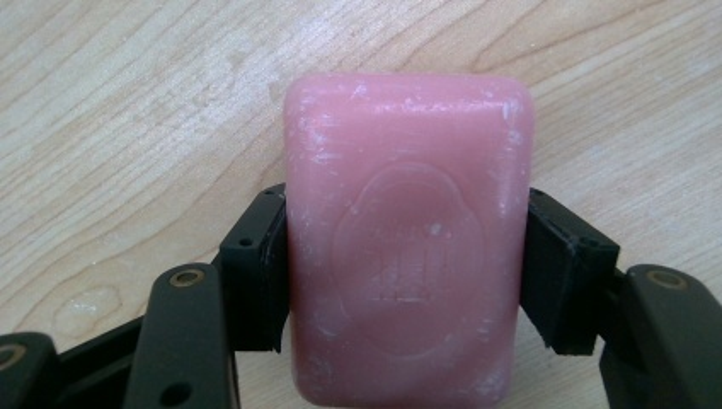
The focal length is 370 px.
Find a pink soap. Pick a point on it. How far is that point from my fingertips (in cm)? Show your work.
Where the fingertips would meet: pixel (394, 211), depth ≈ 11.2 cm
Pink soap: pixel (409, 144), depth ≈ 6.6 cm
Ahead = object depth − fingertip depth = 6.6 − 11.2 = -4.6 cm
Right of the fingertips ≈ -0.1 cm
Down from the fingertips ≈ -1.3 cm
Distance = √(ahead² + right² + down²) = √((-4.6)² + (-0.1)² + (-1.3)²) = 4.8 cm
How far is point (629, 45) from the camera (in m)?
0.10
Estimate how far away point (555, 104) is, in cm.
10.0
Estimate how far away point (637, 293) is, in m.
0.06
